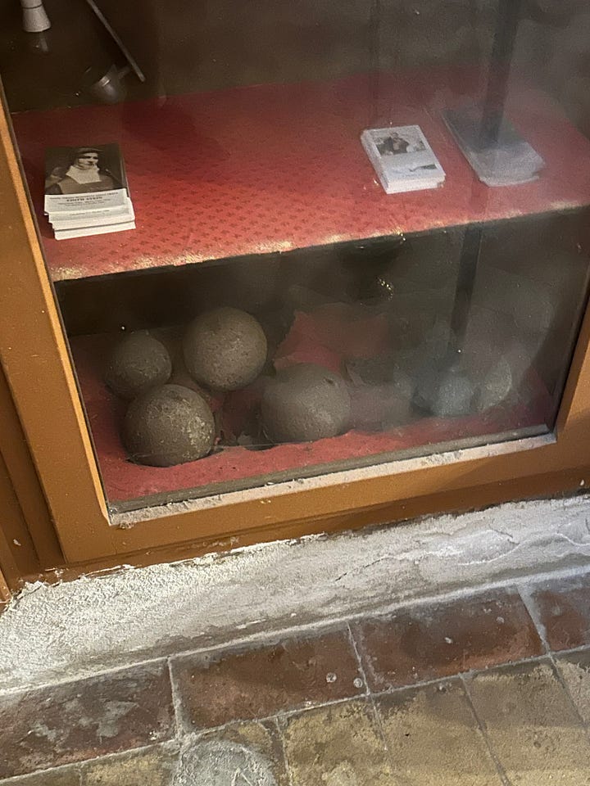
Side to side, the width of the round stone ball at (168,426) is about 10 cm.
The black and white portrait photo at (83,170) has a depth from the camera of 122 cm.
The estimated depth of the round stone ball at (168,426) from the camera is 134 cm.
